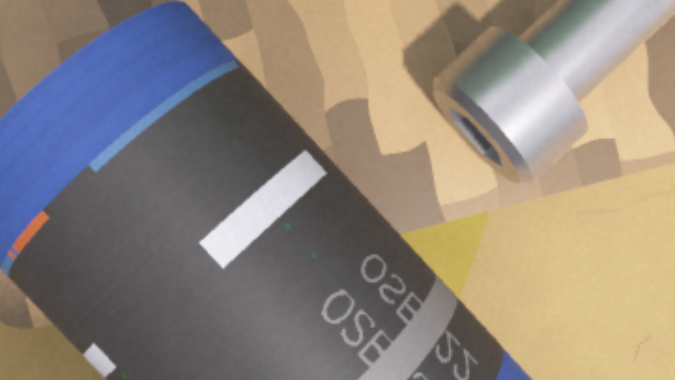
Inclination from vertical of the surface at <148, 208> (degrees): 86
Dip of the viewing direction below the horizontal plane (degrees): 88
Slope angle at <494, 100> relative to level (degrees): 16
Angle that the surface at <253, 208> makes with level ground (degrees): 26
